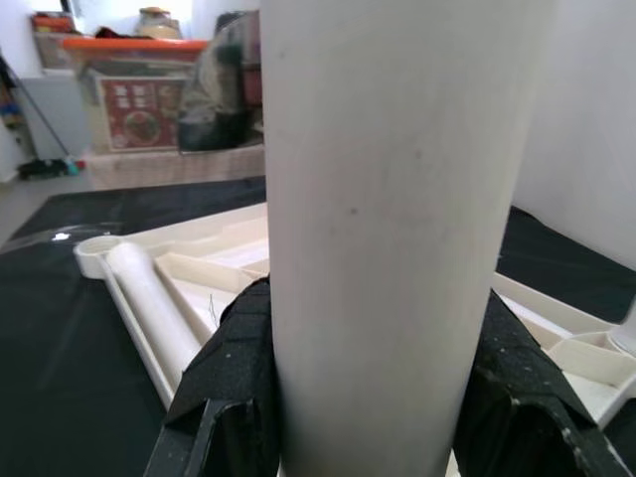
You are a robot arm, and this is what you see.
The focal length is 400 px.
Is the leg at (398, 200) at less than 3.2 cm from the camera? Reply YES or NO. NO.
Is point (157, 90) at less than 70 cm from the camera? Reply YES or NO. NO.
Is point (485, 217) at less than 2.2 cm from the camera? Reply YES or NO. NO.
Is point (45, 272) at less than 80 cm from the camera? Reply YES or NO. YES.
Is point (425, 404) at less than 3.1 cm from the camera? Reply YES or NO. NO.
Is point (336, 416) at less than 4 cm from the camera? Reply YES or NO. NO.
